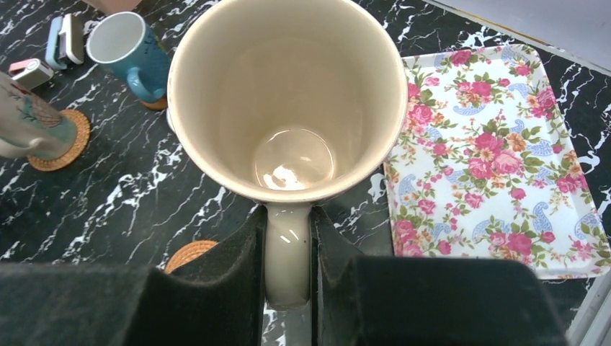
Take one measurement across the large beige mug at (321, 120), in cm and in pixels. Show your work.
Physical size ≈ 8.1 cm
Edge pixels: (214, 180), (404, 75)
Size in the image = sqrt((404 - 214)^2 + (180 - 75)^2) = 217 px
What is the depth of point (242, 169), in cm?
16.1
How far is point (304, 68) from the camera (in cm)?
15.3
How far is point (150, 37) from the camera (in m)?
0.400
